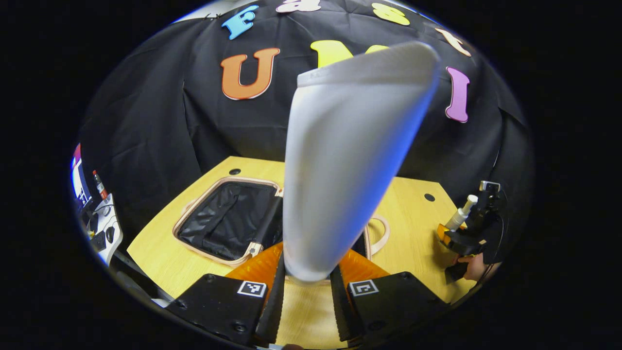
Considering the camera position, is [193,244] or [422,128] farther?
[422,128]

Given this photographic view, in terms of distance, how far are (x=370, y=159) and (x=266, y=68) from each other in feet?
2.247

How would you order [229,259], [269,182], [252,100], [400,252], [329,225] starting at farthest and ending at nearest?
[252,100] > [269,182] > [400,252] > [229,259] > [329,225]

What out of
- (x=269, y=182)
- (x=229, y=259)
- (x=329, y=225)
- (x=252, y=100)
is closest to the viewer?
(x=329, y=225)

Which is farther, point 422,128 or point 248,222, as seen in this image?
point 422,128

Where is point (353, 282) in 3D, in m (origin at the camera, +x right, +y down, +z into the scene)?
(0.027, 0.073, 0.073)

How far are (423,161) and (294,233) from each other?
0.716 metres

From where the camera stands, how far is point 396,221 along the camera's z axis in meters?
0.399

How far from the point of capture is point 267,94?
0.536 meters

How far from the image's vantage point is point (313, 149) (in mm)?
53

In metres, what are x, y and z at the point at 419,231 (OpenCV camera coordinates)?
(0.329, 0.180, 0.355)

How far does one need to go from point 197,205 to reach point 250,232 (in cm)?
19.6

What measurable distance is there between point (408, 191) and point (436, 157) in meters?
0.243

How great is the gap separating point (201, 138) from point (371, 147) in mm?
941

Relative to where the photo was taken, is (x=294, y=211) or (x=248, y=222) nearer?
(x=294, y=211)

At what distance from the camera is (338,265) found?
97 millimetres

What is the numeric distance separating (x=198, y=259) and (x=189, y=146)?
0.748m

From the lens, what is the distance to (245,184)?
45.5cm

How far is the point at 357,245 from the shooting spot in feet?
0.961

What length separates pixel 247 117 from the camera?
23.93 inches

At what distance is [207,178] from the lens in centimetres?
55.6

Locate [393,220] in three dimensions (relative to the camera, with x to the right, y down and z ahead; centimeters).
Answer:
(25.3, 14.6, 40.3)

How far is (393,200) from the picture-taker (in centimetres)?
49.0
